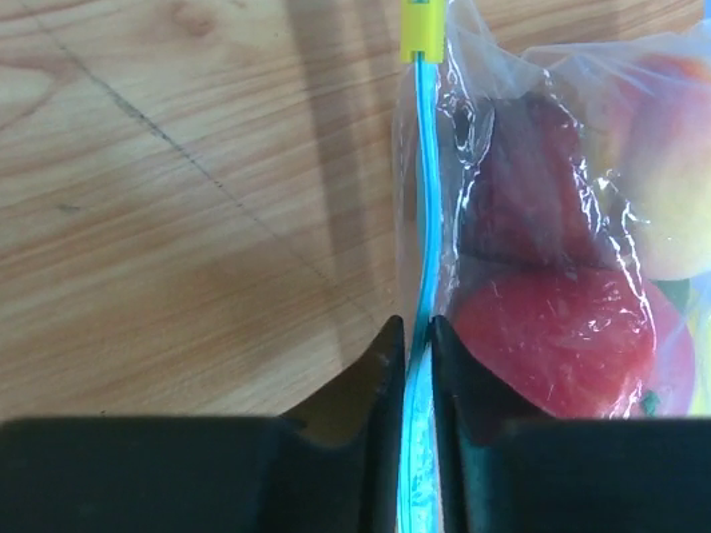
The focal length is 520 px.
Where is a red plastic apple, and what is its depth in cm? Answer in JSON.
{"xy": [575, 334], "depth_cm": 14.9}
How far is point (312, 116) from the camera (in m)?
0.138
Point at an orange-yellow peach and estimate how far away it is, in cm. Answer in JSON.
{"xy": [702, 162], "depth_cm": 16.3}
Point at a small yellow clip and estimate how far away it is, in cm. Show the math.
Position in the image: (424, 26)
Edge pixels: (422, 0), (422, 60)
Apparent span = 60 − 0 = 60 px
Actual span ≈ 1.4 cm
Depth = focal length × actual span / apparent span = 520 × 1.4 / 60 = 12.1 cm
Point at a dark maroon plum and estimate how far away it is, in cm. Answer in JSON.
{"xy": [528, 187], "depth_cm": 16.3}
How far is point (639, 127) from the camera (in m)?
0.163
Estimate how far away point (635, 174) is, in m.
0.162
